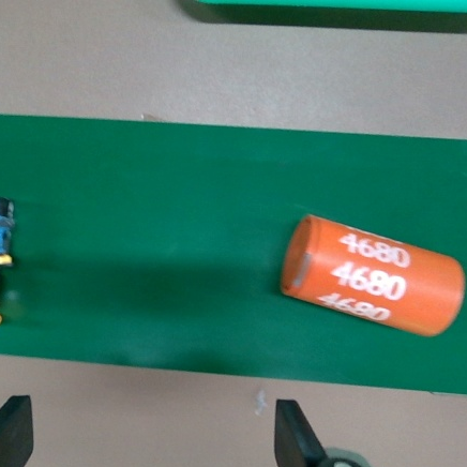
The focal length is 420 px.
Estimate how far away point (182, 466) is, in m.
0.346
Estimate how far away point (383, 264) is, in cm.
21.4
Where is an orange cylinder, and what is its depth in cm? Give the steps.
Position in the image: (366, 275)
Endpoints: (287, 251), (461, 304)
Span in pixels = √((461 - 287)² + (304 - 251)²) = 182 px
Actual span ≈ 9.4 cm
Depth = focal length · actual span / span in pixels = 420 · 9.4 / 182 = 21.7 cm
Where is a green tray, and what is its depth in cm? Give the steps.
Position in the image: (156, 225)
Endpoints: (175, 368), (189, 125)
Span in pixels = √((189 - 175)² + (368 - 125)²) = 243 px
Actual span ≈ 14.5 cm
Depth = focal length · actual span / span in pixels = 420 · 14.5 / 243 = 25.1 cm
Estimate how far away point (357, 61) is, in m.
0.288
